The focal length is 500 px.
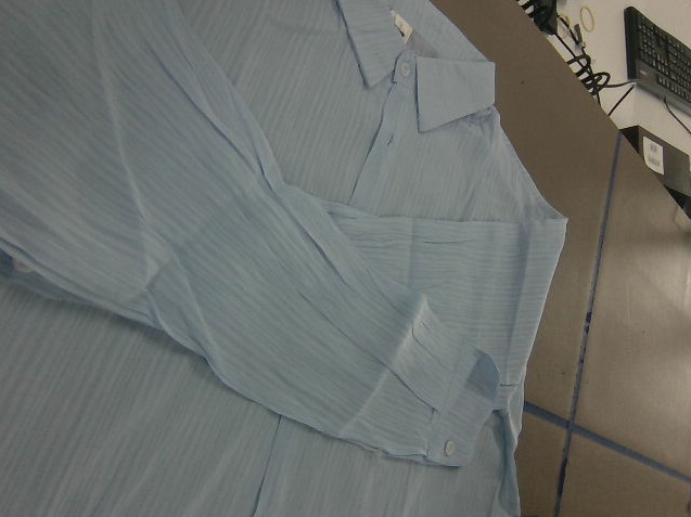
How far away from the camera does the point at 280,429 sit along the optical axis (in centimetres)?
33.3

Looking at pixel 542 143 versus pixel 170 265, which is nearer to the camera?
pixel 170 265

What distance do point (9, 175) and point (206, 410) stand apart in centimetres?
16.5

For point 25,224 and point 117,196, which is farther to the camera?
point 117,196

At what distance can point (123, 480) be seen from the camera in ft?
0.892

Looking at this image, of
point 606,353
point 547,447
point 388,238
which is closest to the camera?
point 388,238

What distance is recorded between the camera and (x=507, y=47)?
526 mm

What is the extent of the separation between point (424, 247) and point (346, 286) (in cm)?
9.3

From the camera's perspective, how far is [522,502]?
0.505 m

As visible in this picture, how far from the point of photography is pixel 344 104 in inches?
15.12

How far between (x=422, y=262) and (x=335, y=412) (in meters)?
0.145

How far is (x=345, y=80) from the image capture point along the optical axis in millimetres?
386

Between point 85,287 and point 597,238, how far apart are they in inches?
22.95

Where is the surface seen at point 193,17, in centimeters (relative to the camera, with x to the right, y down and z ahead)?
(-9.3, -14.8, 31.2)

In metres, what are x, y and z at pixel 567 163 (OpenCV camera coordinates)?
(0.261, -0.112, 0.593)

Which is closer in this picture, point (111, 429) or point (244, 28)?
point (111, 429)

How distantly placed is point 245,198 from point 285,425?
0.152 meters

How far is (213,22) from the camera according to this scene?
0.320 metres

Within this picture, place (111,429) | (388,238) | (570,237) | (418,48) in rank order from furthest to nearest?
(570,237), (418,48), (388,238), (111,429)

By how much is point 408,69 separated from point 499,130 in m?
0.134

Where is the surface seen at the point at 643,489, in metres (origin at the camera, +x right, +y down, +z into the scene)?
(0.407, 0.315, 0.682)

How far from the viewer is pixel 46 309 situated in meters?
0.252

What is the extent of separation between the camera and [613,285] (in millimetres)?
651
